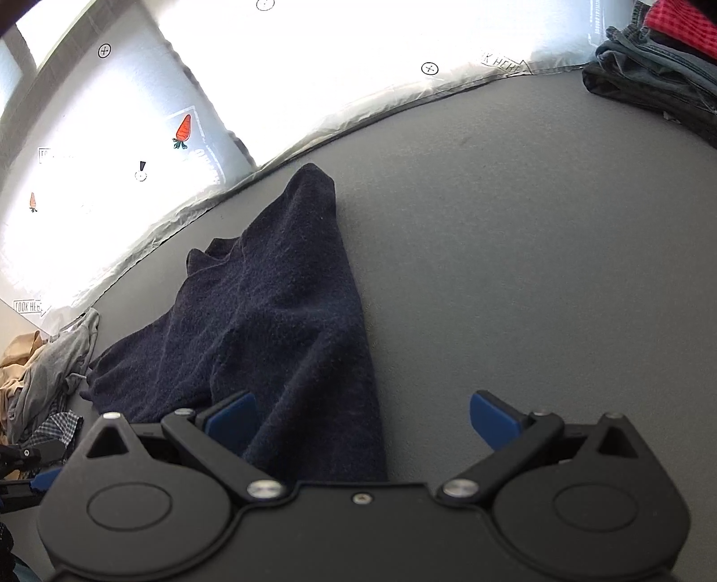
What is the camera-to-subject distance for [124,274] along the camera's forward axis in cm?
66.6

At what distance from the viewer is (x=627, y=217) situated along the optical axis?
218 millimetres

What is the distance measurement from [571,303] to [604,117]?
318mm

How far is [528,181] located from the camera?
290 millimetres

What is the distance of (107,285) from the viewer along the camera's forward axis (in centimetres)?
68.3

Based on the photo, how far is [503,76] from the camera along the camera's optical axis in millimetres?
452

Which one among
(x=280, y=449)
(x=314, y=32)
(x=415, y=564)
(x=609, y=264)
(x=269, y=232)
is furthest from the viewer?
(x=314, y=32)

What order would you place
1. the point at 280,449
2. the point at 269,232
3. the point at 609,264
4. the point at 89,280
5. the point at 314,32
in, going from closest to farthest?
1. the point at 280,449
2. the point at 609,264
3. the point at 269,232
4. the point at 314,32
5. the point at 89,280

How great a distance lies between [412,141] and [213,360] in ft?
1.243

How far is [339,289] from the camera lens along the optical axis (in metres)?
0.269

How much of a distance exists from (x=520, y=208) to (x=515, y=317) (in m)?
0.118

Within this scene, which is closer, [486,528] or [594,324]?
[486,528]

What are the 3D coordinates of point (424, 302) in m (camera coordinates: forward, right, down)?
(0.260, 0.045, -0.007)

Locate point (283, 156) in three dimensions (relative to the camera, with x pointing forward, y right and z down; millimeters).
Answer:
(549, -152, -282)

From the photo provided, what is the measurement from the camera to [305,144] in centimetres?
54.0

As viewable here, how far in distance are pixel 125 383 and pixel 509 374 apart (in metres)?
0.460

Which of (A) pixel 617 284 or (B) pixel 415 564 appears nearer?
(B) pixel 415 564

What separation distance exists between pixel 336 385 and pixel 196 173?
1.874ft

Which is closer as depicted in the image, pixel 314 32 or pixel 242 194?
pixel 314 32

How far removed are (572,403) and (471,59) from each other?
59.0cm

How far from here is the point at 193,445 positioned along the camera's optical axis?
0.229 ft

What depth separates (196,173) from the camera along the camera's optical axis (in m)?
0.555

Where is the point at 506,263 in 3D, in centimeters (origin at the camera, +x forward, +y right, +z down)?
(24.7, 11.1, -3.7)
